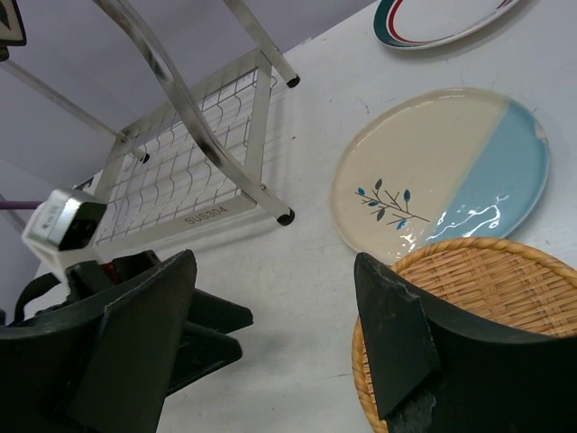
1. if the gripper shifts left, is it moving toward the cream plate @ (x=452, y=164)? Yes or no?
no
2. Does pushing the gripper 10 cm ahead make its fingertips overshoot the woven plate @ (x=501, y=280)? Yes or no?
yes
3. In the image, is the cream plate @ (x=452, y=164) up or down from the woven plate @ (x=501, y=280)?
up
